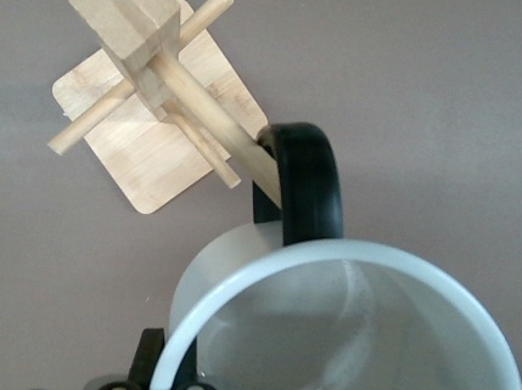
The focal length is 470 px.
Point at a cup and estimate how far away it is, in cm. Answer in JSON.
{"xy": [354, 326], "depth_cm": 17.5}
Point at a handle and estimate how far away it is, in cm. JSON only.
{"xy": [299, 147], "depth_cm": 12.5}
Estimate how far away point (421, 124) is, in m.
0.495
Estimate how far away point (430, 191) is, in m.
0.502
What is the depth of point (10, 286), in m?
0.485
